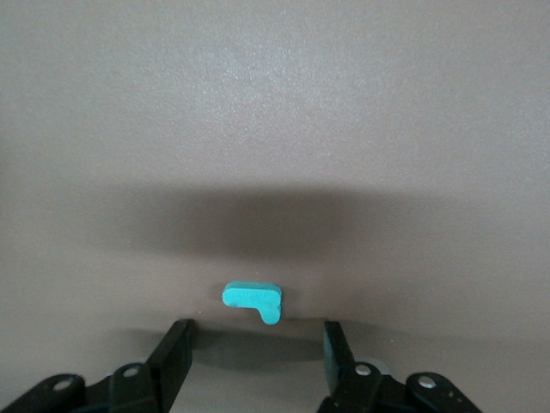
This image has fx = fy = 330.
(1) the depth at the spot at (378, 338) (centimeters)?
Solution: 15.5
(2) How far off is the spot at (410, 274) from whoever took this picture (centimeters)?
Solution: 15.0
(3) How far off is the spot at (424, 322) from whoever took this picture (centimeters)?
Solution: 15.3
